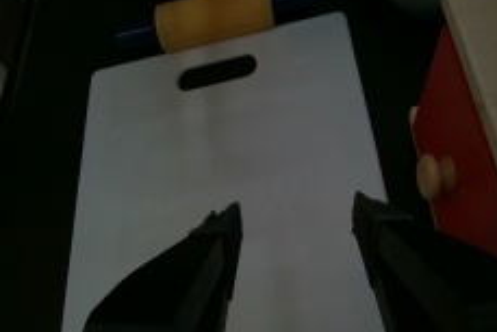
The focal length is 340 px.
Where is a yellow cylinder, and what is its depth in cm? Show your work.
Location: (244, 9)
Edges: (156, 30), (270, 2)
Span in pixels = √((270 - 156)² + (30 - 2)²) = 117 px
True span ≈ 10.9 cm
Distance = focal length · true span / span in pixels = 340 · 10.9 / 117 = 31.7 cm
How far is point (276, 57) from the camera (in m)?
0.329
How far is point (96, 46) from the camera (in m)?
0.367
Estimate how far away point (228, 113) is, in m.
0.313
